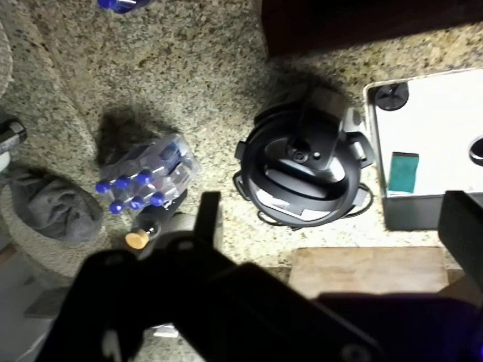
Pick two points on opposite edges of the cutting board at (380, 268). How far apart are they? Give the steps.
True span ~ 37.6 cm
Opposite edges: (291, 273), (444, 266)
Apparent span = sqrt((444 - 291)**2 + (273 - 266)**2) = 153 px
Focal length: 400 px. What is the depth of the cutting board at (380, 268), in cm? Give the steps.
Distance from the camera = focal length * true span / apparent span = 400 * 37.6 / 153 = 98.3 cm
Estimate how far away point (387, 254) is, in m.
1.038
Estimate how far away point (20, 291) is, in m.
1.466
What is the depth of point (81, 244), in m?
1.211
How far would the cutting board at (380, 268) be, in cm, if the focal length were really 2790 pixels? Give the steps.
Distance from the camera = focal length * true span / apparent span = 2790 * 37.6 / 153 = 685.6 cm
